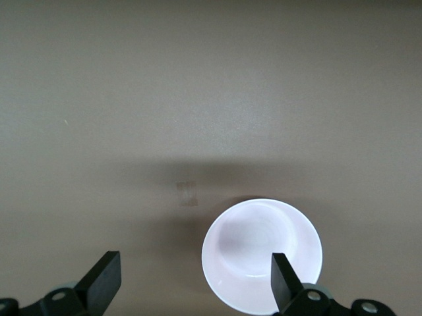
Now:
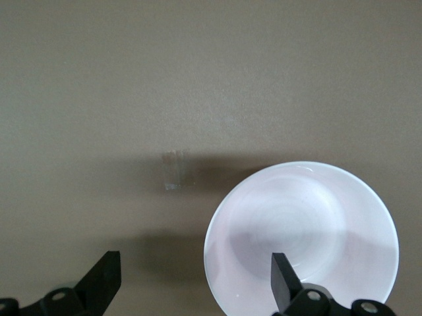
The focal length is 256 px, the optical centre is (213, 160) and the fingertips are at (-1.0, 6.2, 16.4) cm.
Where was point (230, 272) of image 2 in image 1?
[217, 265]
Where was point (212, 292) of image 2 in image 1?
[205, 276]
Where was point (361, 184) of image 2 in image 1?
[307, 221]
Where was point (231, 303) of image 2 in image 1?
[216, 286]
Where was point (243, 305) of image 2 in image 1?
[224, 288]
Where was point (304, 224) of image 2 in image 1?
[270, 236]
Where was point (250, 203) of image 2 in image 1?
[235, 219]
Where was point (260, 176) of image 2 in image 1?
[243, 203]
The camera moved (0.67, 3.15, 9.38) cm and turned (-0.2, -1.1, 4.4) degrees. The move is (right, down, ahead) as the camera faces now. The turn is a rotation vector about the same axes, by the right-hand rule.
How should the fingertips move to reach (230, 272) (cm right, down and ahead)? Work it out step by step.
Match in image 1: (217, 265)
Lens distortion: small
Without the rotation = (217, 265) rotated by (0.2, 1.1, -4.4) degrees = (230, 263)
Parallax in y = 263 - 272 = -9 px, too small to triangulate
Depth by eye ≈ 18.9 cm
Right of the camera = (x - centre x) × depth / focal length = (230 - 213) × 18.9 / 256 = 1.3 cm
Down from the camera = (y - centre y) × depth / focal length = (272 - 160) × 18.9 / 256 = 8.3 cm
From the fingertips = (right, down, depth) - fingertips = (1.3, 8.3, 18.9) - (-1.0, 6.2, 16.4) = (2.3, 2.1, 2.5) cm
Between the fingers? no
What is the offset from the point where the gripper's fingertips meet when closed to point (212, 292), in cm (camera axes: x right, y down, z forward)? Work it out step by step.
Match in image 1: (205, 276)
Lens distortion: small
Without the rotation = (205, 276) rotated by (0.2, 1.1, -4.4) degrees = (219, 275)
Parallax in y = 275 - 292 = -17 px
Pixels from centre = 275 - 160 = 115 px
Depth = (focal length × move down - pixels from centre × move ahead) / parallax = (256 × 3.15 - 115 × 9.38) / (-17) = (806.4 - 1078.7) / (-17) = -272.3 / (-17) = 16.0 cm
Right of the camera = (x - centre x) × depth / focal length = (212 - 213) × 16.0 / 256 = -0.1 cm
Down from the camera = (y - centre y) × depth / focal length = (292 - 160) × 16.0 / 256 = 8.2 cm
From the fingertips = (right, down, depth) - fingertips = (-0.1, 8.2, 16.0) - (-1.0, 6.2, 16.4) = (0.9, 2.0, -0.4) cm
Between the fingers? no
